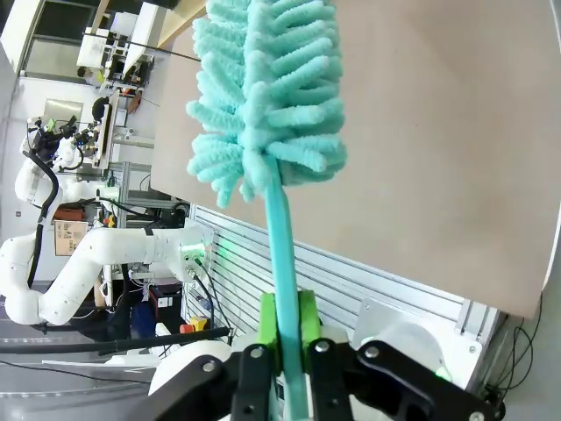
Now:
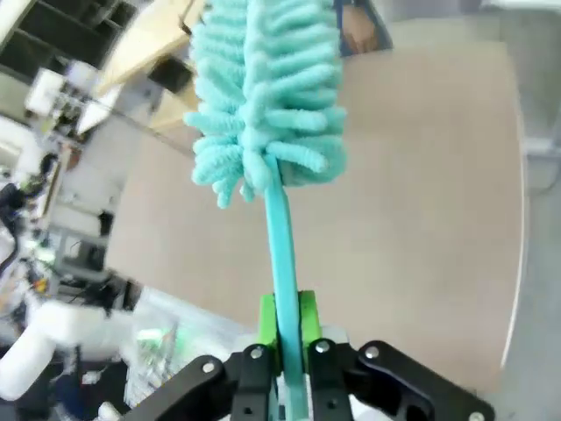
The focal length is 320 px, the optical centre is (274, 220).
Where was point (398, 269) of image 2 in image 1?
[397, 141]
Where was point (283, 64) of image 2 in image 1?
moved
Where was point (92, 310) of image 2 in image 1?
[136, 230]
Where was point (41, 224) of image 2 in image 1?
[102, 165]
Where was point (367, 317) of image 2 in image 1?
[367, 201]
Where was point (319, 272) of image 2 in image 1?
hidden
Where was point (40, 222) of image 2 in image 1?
[101, 163]
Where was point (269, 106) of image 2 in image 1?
moved
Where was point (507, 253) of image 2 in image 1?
[526, 110]
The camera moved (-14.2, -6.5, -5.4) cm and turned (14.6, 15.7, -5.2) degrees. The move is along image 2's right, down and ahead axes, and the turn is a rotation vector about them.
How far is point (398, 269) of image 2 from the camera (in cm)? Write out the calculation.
Same point in image 1: (397, 141)
Lens distortion: too large to triangulate
Estimated depth ~ 46.3 cm
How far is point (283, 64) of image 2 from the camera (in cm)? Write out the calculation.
Same point in image 1: it moved, so can't triangulate
Estimated depth ~ 12.0 cm
